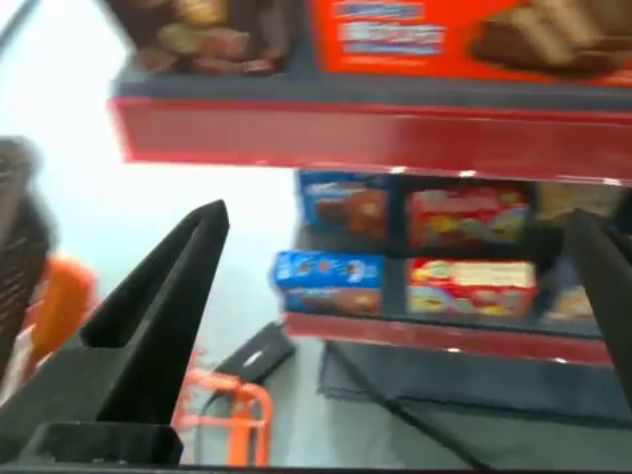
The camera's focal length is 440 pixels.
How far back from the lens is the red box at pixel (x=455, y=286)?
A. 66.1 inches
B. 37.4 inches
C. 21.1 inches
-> C. 21.1 inches
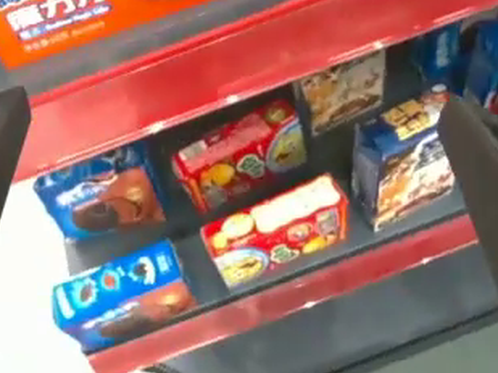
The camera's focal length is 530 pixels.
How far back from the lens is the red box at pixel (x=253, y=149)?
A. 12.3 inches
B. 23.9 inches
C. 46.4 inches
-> B. 23.9 inches
